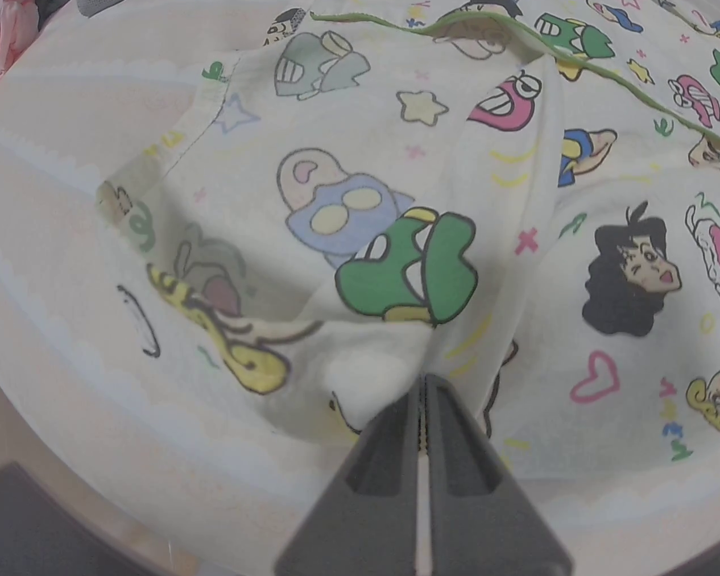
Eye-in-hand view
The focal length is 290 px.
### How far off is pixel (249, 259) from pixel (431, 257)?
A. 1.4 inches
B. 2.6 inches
B

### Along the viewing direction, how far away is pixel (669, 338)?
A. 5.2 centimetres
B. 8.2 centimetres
B

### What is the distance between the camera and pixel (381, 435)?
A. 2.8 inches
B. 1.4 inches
A

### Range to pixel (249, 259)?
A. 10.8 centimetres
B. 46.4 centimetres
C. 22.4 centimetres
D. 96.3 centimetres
A

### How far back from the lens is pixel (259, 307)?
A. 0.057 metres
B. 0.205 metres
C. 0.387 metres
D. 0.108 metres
D

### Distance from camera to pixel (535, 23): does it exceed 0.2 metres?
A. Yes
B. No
B

